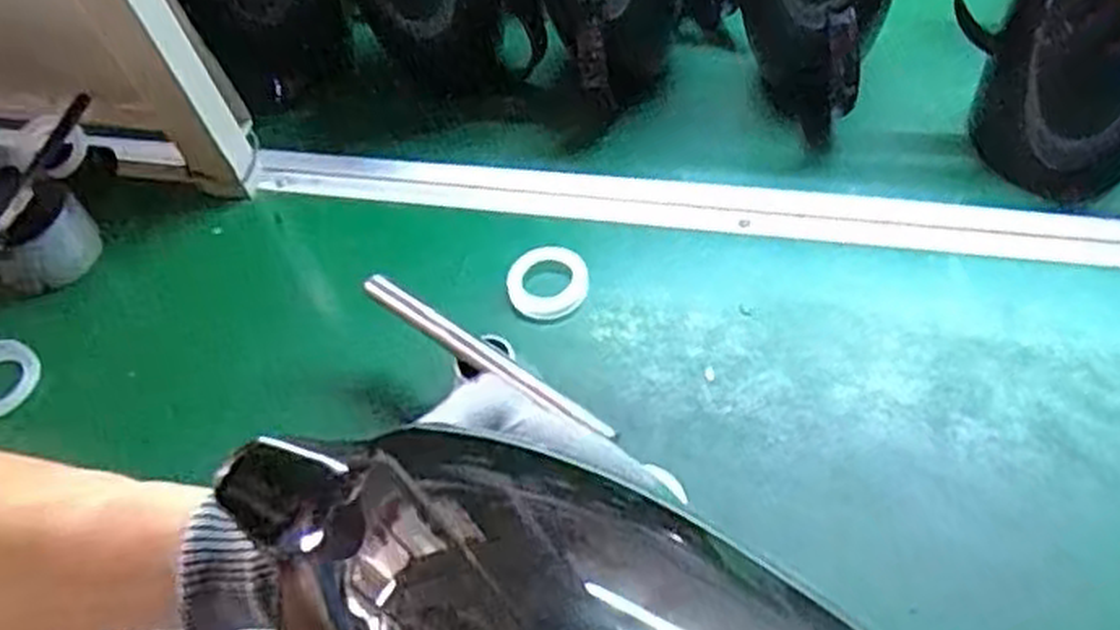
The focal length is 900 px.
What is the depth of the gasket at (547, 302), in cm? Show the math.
Edge pixels: (505, 284), (589, 284)
True span ≈ 6.2 cm
Apparent span = 589 − 505 = 84 px
Distance from the camera = focal length × true span / apparent span = 900 × 6.2 / 84 = 66.4 cm
